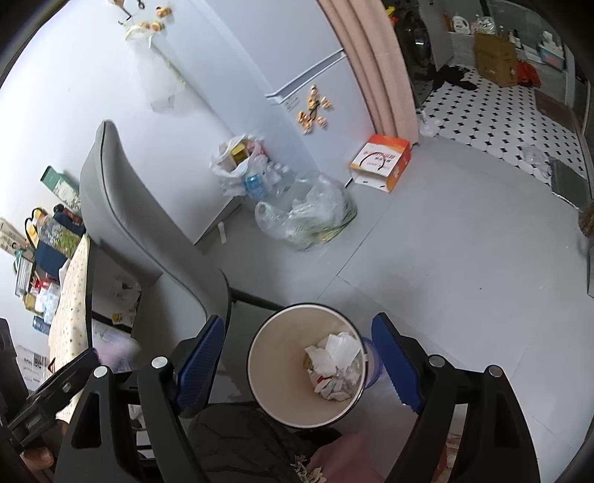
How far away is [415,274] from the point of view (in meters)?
0.737

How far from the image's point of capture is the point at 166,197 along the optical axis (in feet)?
3.420

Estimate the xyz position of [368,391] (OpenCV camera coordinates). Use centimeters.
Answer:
(23.1, 44.6, 62.2)

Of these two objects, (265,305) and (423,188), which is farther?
(423,188)

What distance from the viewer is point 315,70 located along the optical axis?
625 mm

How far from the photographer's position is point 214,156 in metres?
1.045

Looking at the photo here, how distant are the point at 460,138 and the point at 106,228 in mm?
1598

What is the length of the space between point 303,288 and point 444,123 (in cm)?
122.3

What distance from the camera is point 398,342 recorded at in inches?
3.38

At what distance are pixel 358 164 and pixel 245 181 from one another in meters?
0.498

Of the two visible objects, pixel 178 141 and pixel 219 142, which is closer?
pixel 178 141

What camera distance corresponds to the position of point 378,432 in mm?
536

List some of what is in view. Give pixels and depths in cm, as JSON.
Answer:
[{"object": "bin", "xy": [267, 368], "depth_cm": 45.2}, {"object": "cardboard box", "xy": [381, 162], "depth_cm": 89.5}, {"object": "matt grey floor", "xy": [464, 260], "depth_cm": 66.4}]

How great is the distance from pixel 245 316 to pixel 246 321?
0.080ft

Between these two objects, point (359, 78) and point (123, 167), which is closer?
point (123, 167)

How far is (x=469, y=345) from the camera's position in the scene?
0.541 metres

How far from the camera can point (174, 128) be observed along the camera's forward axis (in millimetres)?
877

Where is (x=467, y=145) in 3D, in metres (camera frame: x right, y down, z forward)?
(0.886, -0.571, 0.838)
